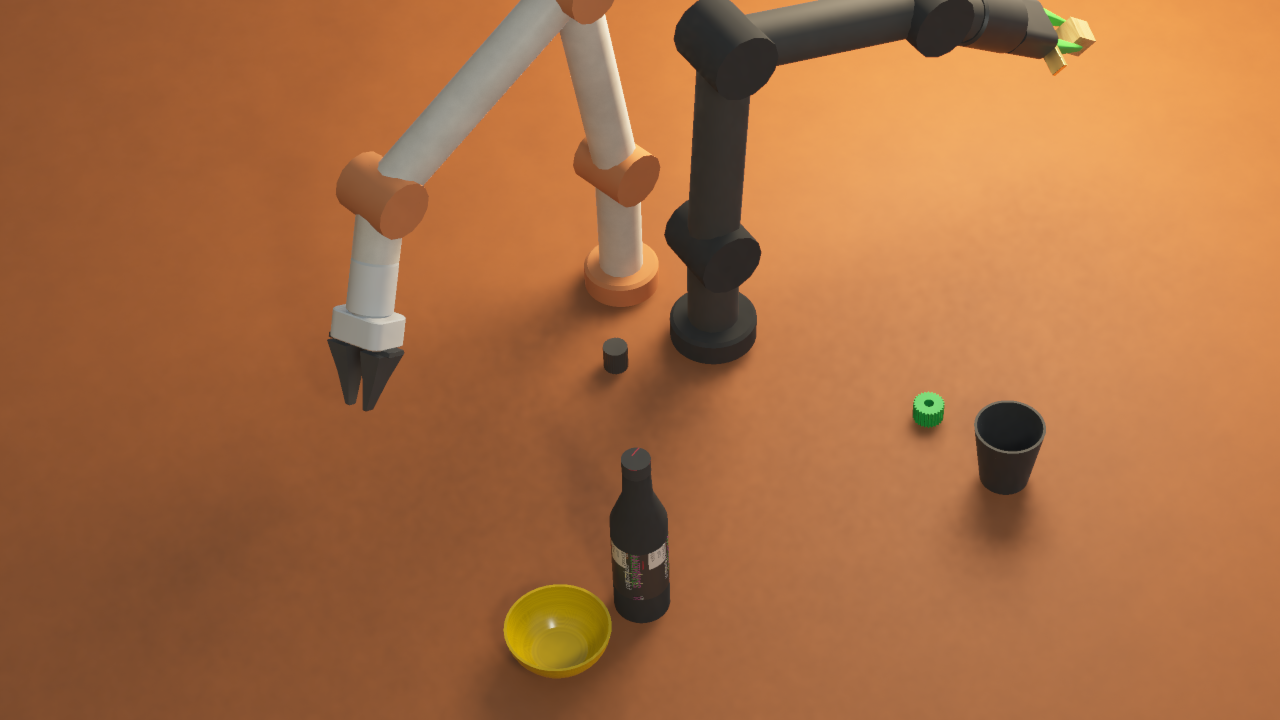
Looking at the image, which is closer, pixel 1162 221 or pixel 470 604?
pixel 470 604

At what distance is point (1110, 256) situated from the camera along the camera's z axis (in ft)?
9.530

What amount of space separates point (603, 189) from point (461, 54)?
0.540m

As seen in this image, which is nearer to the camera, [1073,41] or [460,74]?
[460,74]

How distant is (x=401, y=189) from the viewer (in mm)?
2538

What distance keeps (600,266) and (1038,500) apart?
59.4 cm

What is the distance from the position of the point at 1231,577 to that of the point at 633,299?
2.509 ft

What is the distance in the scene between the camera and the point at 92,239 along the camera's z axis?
9.762 ft

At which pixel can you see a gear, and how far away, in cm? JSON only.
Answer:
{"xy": [928, 409], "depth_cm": 271.3}

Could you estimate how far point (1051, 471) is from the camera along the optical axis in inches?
105.32

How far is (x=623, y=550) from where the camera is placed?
246.5cm

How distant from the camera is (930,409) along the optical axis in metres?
2.713

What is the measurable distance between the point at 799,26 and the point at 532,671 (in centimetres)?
72.9

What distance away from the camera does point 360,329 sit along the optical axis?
8.502 feet

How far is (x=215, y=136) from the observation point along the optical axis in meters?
3.101

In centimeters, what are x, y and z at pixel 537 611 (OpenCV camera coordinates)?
(-10.8, 26.5, 253.6)

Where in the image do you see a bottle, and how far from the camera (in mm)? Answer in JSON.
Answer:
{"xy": [639, 543], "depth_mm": 2450}

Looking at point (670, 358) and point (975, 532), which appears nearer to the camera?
point (975, 532)

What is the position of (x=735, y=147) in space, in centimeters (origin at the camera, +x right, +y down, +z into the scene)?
(10.3, -22.9, 259.3)
